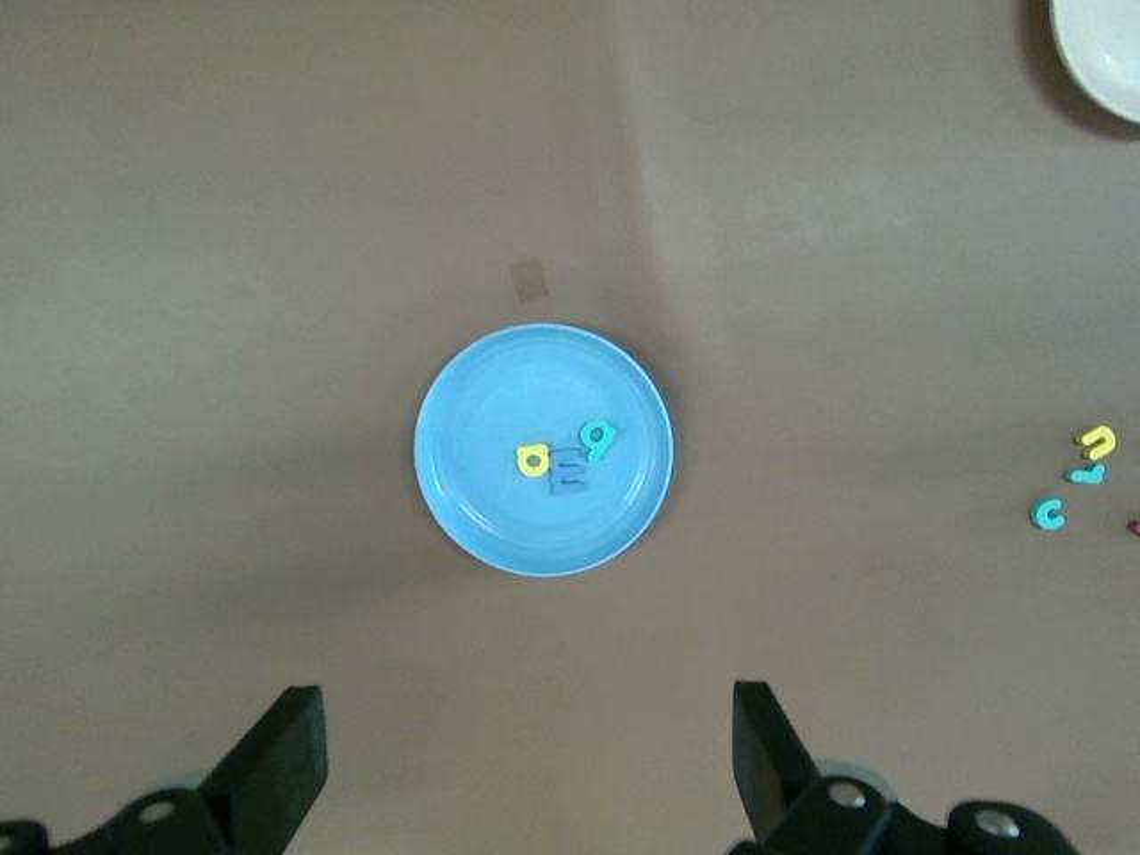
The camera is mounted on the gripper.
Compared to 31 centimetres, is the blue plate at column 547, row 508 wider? No
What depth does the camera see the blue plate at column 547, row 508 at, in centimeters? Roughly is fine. 56
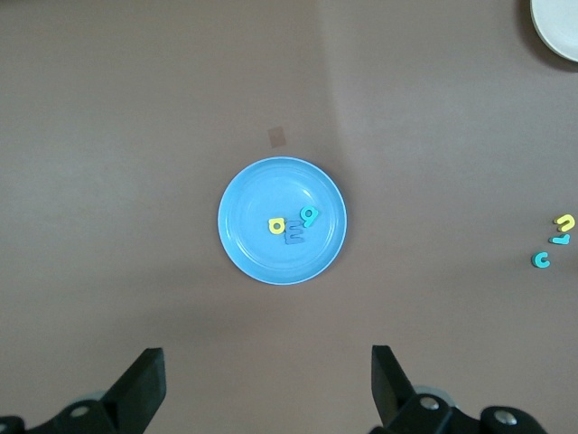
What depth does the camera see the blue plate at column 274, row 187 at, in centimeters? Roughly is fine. 55
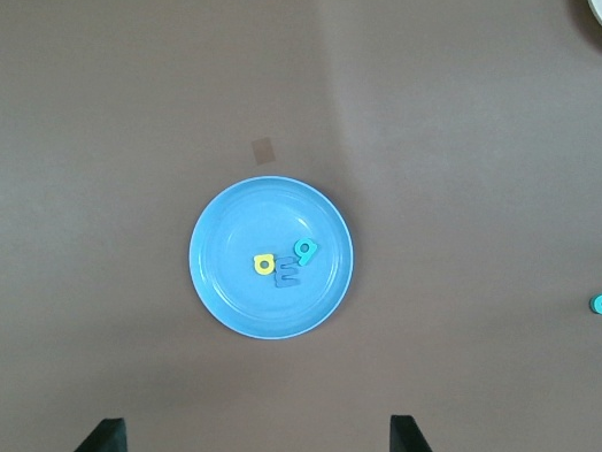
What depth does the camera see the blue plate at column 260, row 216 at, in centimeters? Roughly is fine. 55
